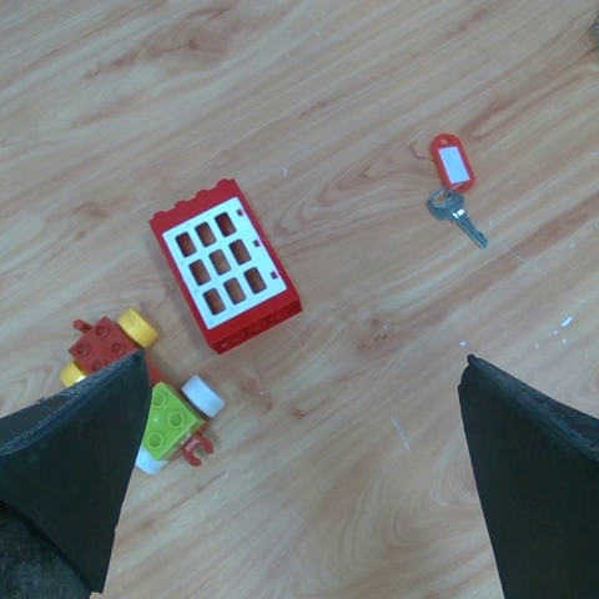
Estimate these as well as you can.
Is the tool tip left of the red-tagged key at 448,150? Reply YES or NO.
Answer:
YES.
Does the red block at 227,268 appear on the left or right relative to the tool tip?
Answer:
Left.
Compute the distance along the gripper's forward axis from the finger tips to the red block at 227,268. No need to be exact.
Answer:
Approx. 0.15 m.
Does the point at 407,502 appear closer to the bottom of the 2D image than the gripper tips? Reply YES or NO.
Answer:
YES.
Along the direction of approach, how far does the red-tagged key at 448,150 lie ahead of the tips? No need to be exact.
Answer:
Approx. 0.25 m.
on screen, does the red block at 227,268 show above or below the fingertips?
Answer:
Above.
